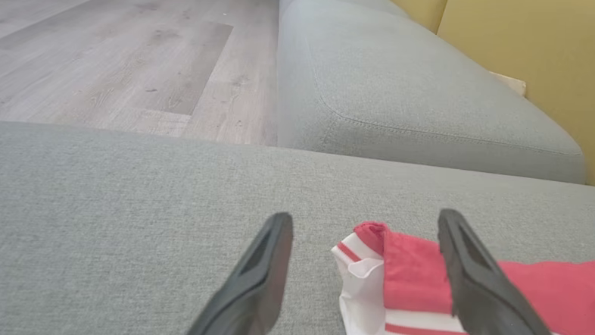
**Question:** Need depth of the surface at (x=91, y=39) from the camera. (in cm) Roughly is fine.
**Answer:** 164 cm

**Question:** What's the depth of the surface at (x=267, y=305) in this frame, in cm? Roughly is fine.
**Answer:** 8 cm

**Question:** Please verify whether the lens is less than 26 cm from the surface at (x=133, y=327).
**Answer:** yes

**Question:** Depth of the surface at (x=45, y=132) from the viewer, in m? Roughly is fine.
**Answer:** 0.35 m

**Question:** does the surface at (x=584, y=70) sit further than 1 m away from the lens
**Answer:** no

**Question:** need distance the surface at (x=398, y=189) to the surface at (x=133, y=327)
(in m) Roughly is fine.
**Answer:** 0.23 m

